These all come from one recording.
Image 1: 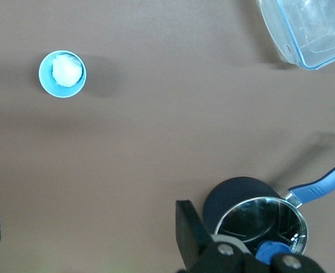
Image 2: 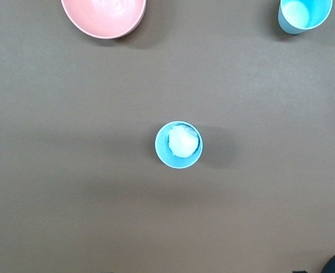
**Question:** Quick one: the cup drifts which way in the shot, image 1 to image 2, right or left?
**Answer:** Right

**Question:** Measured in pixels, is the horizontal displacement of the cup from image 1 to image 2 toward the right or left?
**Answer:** Right

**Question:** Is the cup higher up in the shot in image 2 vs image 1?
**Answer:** No

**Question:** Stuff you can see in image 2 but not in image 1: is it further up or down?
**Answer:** Up

